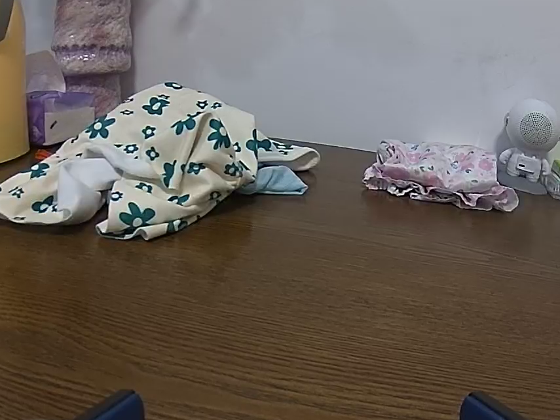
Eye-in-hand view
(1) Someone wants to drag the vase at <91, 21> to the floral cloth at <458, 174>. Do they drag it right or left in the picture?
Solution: right
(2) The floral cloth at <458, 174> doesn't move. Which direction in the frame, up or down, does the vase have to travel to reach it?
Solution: down
